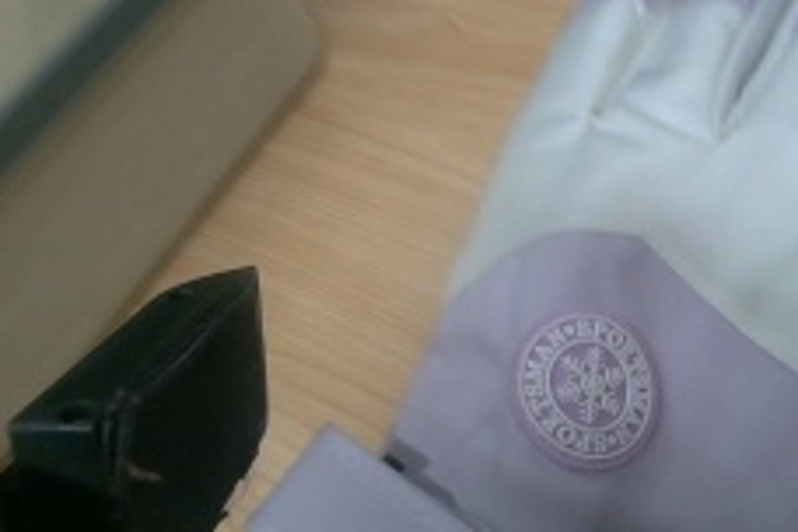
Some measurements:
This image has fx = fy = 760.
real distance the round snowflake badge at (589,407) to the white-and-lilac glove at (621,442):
9 millimeters.
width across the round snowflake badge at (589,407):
26 millimeters.
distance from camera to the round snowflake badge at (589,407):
144 millimeters.
